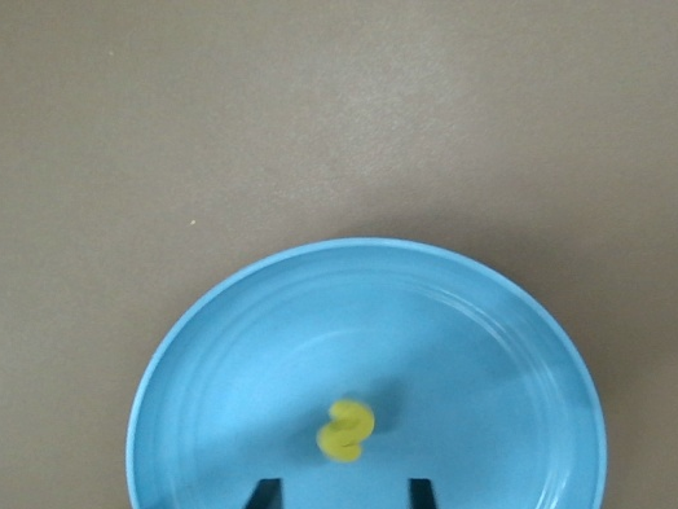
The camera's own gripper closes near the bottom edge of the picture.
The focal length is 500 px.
Q1. Is the blue plate @ x=501, y=376 positioned to the left or right of the gripper in this frame? Reply in plain English.
A1. Aligning the TCP with the blue plate @ x=501, y=376 requires a shift to the right.

Q2. Which way, up or down in its own camera frame, should the end effector shift to point directly at the blue plate @ x=501, y=376? Reply in plain English.
A2. From the wrist cam's viewpoint, getting the tool on the blue plate @ x=501, y=376 means going up.

Q3. Along the gripper's pointing direction, how far is the fingertip plane from the blue plate @ x=501, y=376? Round it. Reply in plain English.
A3. The forward distance from the fingertips along the gripper's pointing direction to the blue plate @ x=501, y=376 is 2 inches.

